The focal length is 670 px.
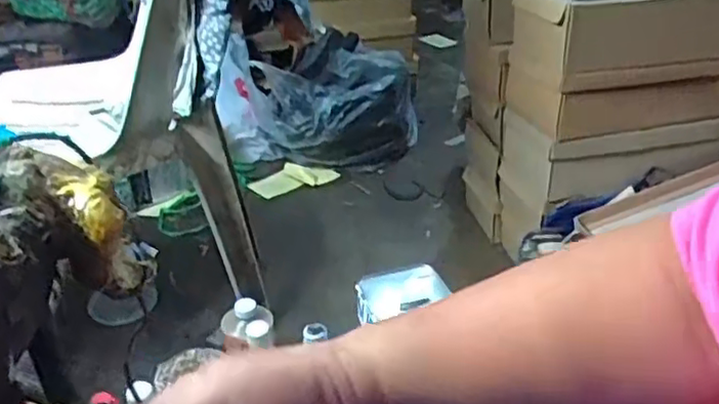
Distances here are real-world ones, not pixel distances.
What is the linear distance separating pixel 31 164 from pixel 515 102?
2.740 ft

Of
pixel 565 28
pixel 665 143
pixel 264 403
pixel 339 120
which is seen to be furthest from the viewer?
pixel 339 120

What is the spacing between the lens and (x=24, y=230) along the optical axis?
15.35 inches

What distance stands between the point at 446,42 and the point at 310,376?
2.232 m

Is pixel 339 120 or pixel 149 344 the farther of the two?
pixel 339 120

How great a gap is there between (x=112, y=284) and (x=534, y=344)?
0.978 ft

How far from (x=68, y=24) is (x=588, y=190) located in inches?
49.01

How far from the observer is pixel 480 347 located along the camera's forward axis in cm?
30.0

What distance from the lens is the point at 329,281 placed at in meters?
1.179

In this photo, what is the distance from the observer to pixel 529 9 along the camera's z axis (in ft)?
3.306

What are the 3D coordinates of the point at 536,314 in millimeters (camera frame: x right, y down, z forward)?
(78, 50, 297)

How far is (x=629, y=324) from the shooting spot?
0.297 m

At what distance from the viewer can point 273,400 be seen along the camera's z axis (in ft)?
0.935

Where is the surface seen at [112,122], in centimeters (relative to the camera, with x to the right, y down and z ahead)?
(-35.8, -11.5, 96.7)

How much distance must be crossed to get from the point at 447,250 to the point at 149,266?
0.912m

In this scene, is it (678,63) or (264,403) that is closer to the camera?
(264,403)

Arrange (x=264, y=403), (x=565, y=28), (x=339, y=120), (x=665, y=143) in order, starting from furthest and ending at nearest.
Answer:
(x=339, y=120)
(x=665, y=143)
(x=565, y=28)
(x=264, y=403)

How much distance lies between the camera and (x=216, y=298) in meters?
1.191

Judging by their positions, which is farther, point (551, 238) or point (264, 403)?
point (551, 238)

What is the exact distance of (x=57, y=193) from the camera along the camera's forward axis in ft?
1.430

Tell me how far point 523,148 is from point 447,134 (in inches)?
26.48

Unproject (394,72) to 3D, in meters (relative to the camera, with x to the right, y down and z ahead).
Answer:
(0.085, -0.310, 1.602)

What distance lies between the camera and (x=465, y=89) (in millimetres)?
1457
